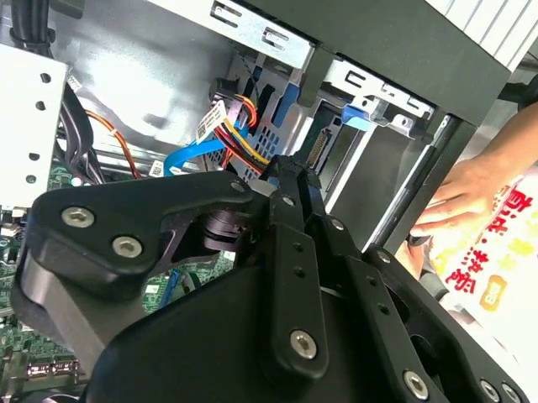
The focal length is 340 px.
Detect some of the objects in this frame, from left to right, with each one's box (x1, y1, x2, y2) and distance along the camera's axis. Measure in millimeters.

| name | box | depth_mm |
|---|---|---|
| green circuit board | [0, 165, 234, 360] | 327 |
| perforated metal box | [0, 44, 67, 207] | 114 |
| black cable | [11, 0, 103, 183] | 124 |
| orange wire | [86, 110, 142, 179] | 268 |
| blue flat cable | [159, 270, 180, 308] | 362 |
| blue flat cable | [164, 127, 248, 176] | 192 |
| orange wire | [236, 94, 257, 127] | 211 |

